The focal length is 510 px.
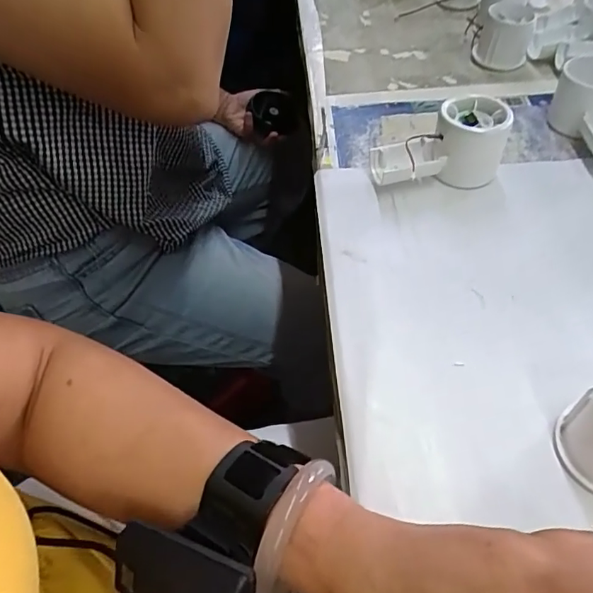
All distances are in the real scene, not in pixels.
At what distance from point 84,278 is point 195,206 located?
0.165 m

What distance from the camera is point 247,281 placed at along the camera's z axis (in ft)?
2.151

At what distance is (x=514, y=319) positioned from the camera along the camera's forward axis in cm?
34.7

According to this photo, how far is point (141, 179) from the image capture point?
1.758 ft

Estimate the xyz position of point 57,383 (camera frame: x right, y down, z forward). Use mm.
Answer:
(-129, 47, 284)

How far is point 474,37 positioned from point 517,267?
1.207 feet

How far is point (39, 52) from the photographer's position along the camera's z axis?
15.04 inches

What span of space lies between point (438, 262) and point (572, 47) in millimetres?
347

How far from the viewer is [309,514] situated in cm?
23.5

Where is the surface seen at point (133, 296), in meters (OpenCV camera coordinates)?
(-0.192, -0.001, 0.609)

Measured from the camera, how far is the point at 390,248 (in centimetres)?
38.9

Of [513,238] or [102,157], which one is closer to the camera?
[513,238]

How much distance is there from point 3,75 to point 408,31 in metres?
0.449

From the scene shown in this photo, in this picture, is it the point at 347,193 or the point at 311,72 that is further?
the point at 311,72

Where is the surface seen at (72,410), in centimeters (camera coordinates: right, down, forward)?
(-12.0, 6.1, 27.9)

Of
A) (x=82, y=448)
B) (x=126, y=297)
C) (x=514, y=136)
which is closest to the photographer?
(x=82, y=448)

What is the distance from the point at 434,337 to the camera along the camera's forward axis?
1.117 ft

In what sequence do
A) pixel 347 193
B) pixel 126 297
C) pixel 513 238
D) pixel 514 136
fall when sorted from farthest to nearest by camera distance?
pixel 126 297 → pixel 514 136 → pixel 347 193 → pixel 513 238

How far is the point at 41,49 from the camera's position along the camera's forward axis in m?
0.381

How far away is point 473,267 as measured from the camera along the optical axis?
0.370 m

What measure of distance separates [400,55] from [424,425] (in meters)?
0.454

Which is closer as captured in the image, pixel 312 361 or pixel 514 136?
pixel 514 136

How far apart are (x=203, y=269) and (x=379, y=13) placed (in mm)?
408
